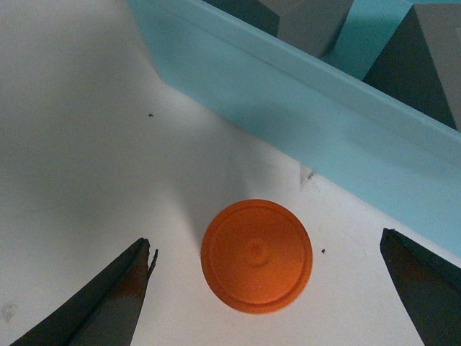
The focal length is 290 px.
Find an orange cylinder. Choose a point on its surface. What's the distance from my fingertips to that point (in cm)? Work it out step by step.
Where the fingertips would meet: at (253, 240), depth: about 10.0 cm
Orange cylinder: at (257, 255), depth: about 11.6 cm
Ahead = object depth - fingertip depth = 11.6 - 10.0 = 1.6 cm
Right of the fingertips: about 0.3 cm
Down from the fingertips: about 1.0 cm
Distance = sqrt(ahead^2 + right^2 + down^2) = sqrt(1.6^2 + 0.3^2 + 1.0^2) = 1.9 cm
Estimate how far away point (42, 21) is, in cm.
27.3
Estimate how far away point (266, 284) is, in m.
0.113
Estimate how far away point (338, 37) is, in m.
0.249
